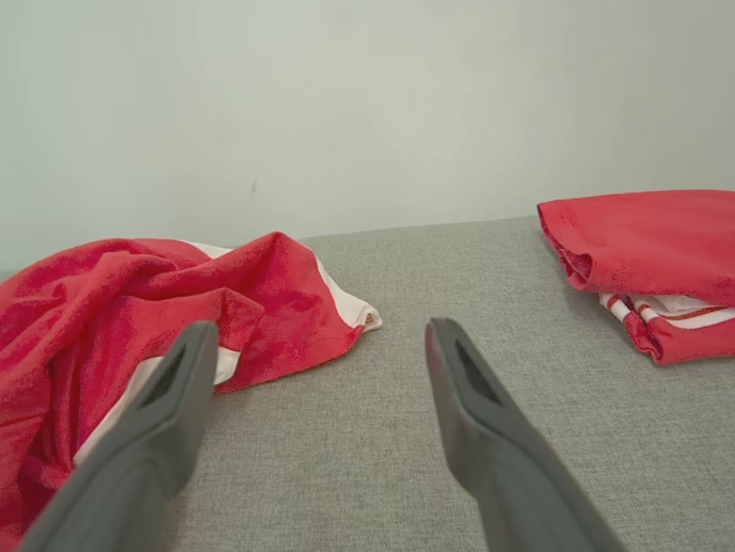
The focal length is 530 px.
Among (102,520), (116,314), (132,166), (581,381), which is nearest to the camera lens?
(102,520)

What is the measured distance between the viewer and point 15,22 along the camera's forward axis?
0.561 metres

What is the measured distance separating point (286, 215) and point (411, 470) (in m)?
0.478

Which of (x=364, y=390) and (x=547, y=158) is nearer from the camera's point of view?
(x=364, y=390)

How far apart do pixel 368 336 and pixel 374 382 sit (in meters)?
0.042

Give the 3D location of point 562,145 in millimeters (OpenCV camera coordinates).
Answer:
(222, -148, 622)

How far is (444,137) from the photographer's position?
617 mm

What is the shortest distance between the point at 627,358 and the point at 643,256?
57 millimetres

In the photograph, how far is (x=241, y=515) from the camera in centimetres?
20.9

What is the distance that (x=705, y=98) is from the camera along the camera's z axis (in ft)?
1.969

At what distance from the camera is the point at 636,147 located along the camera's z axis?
0.623 metres

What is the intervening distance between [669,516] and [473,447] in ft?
0.538

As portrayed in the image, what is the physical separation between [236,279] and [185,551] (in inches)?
5.41

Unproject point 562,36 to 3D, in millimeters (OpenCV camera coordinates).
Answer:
(203, -249, 575)

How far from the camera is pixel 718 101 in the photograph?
1.972 feet

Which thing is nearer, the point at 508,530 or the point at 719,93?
the point at 508,530

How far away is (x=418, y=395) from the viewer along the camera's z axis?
0.260 metres

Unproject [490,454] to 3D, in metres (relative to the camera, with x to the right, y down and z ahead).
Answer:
(0.019, 0.027, 0.079)

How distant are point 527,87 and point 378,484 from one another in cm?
50.8

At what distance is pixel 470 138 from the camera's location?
24.36 inches

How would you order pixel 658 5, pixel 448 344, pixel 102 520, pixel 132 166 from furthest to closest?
pixel 132 166 → pixel 658 5 → pixel 448 344 → pixel 102 520

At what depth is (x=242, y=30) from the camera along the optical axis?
0.568 meters
